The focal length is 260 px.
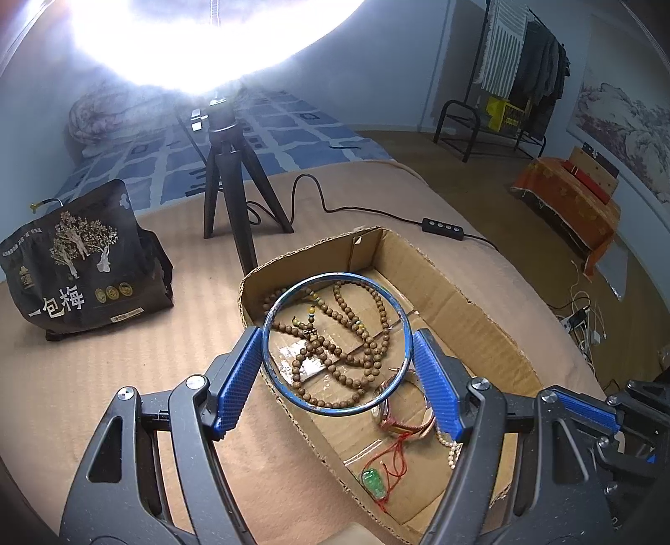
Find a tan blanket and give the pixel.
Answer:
(104, 377)

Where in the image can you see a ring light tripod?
[233, 184]

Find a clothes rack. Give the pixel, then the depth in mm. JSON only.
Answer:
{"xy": [510, 84], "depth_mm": 1283}

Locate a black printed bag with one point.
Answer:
(79, 268)

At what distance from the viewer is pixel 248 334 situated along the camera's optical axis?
0.348ft

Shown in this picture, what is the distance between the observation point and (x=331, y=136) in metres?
0.668

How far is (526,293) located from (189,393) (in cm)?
42.5

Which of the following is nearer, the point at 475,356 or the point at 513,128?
the point at 475,356

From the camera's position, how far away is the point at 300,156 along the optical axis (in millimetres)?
543

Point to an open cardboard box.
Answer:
(473,302)

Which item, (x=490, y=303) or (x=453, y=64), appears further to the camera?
(x=453, y=64)

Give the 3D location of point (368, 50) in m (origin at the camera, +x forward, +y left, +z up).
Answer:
(1.225, -0.211, 1.374)

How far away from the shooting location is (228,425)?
6.6cm

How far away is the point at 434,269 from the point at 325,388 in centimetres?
15.1

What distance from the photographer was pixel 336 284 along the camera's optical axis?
0.283 metres

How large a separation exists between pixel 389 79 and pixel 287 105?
100.4cm

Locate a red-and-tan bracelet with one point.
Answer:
(404,428)

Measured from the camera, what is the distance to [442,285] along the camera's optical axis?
9.35 inches

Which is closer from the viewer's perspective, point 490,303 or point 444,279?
point 444,279

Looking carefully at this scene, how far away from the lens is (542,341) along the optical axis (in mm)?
260

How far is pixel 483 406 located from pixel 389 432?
0.508 ft

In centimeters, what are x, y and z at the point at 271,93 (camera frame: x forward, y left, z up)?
(109.6, 33.5, 88.5)

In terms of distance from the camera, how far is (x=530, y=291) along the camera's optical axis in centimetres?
32.4
